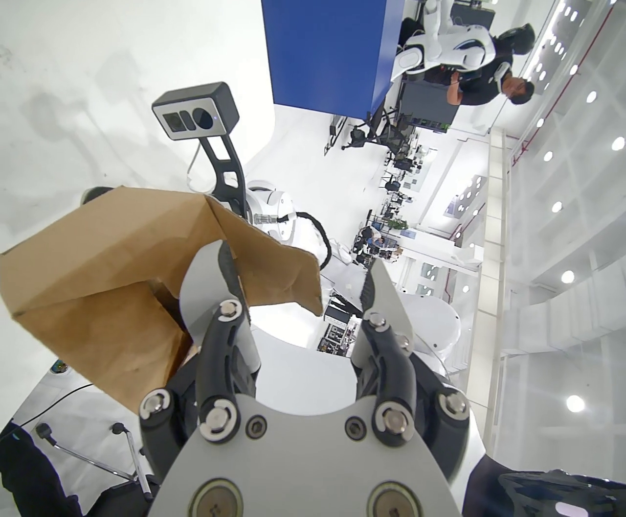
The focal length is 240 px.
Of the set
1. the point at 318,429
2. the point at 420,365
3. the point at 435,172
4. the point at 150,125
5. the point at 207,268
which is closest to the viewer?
the point at 318,429

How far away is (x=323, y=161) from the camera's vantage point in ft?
9.222

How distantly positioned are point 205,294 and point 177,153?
0.359 m

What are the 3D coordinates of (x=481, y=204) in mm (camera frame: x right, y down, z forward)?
(5050, -1720, 6493)

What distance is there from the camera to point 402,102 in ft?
15.123

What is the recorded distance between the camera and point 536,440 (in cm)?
345.0

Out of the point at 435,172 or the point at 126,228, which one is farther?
the point at 435,172

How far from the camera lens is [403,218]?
722.1cm

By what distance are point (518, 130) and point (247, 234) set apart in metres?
9.270

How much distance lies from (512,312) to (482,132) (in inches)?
193.68

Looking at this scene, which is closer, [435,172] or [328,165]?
[328,165]

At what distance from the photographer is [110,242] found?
88 millimetres

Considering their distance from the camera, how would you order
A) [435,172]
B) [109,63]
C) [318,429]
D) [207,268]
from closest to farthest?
[318,429] → [207,268] → [109,63] → [435,172]

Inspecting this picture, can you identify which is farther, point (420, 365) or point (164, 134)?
point (164, 134)

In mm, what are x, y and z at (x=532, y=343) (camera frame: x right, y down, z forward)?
(4723, 1630, 4538)

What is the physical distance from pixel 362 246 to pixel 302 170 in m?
4.803

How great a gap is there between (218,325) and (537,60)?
8540 mm

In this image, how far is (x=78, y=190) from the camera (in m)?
0.259

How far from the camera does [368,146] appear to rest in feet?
14.906

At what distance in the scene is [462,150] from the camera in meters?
6.276

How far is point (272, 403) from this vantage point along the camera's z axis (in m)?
0.365

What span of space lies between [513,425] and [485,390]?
813mm

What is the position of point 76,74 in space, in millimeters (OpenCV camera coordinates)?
(-236, -197, 215)
